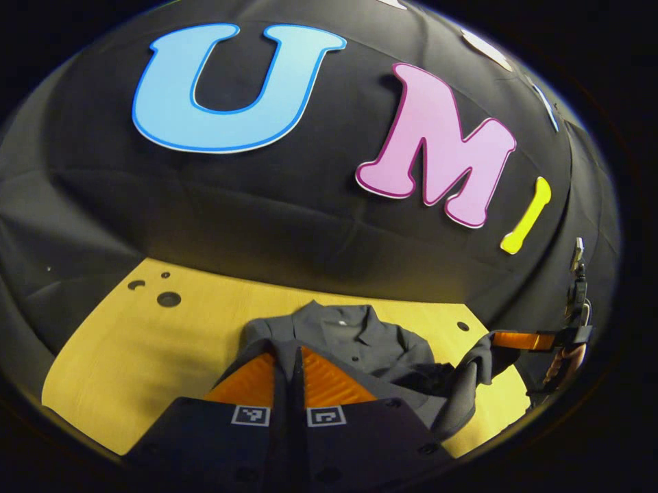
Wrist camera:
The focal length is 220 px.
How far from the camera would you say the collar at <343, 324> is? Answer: The estimated depth of the collar at <343, 324> from the camera is 47.9 cm.
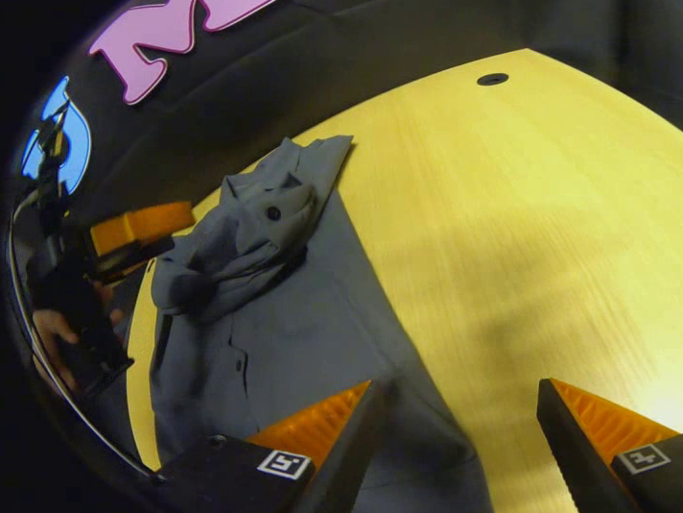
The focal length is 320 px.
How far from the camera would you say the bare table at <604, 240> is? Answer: The estimated depth of the bare table at <604, 240> from the camera is 15.7 cm.
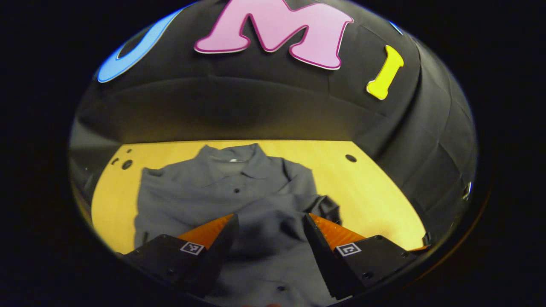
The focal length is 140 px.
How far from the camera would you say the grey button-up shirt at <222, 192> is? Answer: The estimated depth of the grey button-up shirt at <222, 192> from the camera is 30.3 cm.
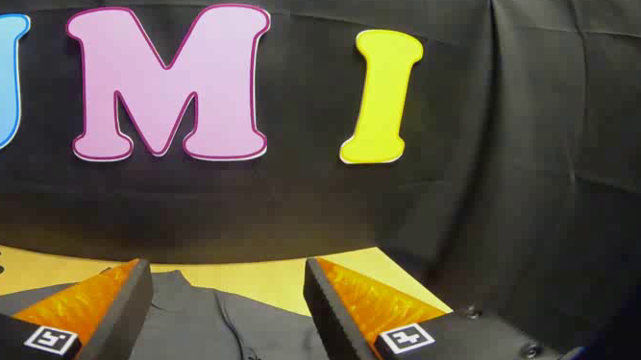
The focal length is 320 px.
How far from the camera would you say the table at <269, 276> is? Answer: The estimated depth of the table at <269, 276> from the camera is 69.9 cm.
